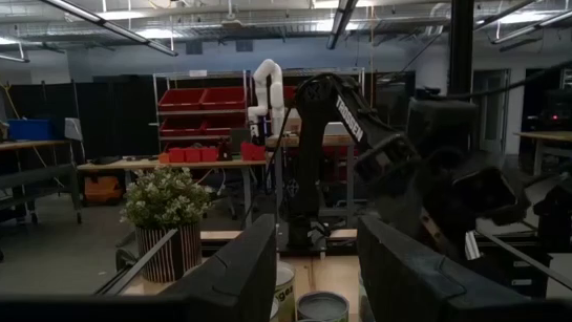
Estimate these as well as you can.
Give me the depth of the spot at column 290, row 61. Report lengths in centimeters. The spot at column 290, row 61 sits about 524.8 centimeters away.
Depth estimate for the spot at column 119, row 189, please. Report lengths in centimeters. Estimated at 474.2 centimeters.
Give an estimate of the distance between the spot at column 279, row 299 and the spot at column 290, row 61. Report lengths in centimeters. approx 514.6 centimeters
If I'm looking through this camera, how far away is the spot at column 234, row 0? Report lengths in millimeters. 4500 millimeters from the camera.
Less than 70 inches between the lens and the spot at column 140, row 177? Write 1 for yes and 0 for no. 1
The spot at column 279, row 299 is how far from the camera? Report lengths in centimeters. The spot at column 279, row 299 sits about 38.3 centimeters away.
